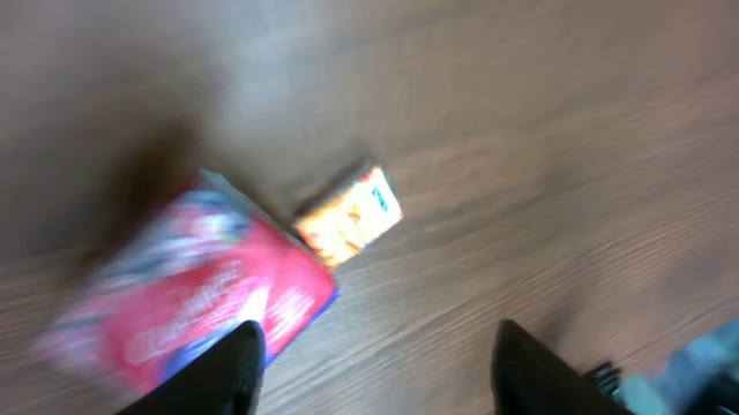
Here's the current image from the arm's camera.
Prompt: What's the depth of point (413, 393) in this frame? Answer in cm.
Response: Around 40.1 cm.

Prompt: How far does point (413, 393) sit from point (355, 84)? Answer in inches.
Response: Around 12.7 in.

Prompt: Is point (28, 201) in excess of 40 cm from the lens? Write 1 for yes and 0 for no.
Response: 0

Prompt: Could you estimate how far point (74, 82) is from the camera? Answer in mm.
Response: Around 214 mm.

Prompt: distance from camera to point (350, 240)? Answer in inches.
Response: Around 11.1 in.

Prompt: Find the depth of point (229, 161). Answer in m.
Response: Around 0.259 m.

